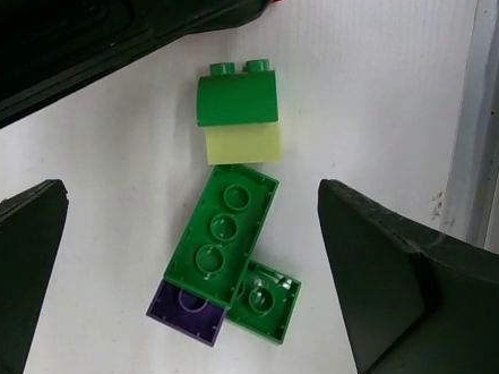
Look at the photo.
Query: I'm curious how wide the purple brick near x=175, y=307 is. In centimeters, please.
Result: 1.6 cm
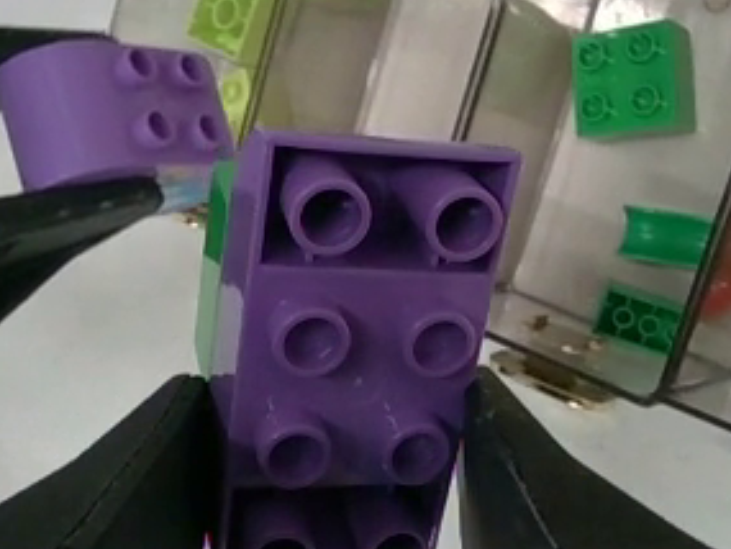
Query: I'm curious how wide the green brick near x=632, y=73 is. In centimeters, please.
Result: 3.4 cm
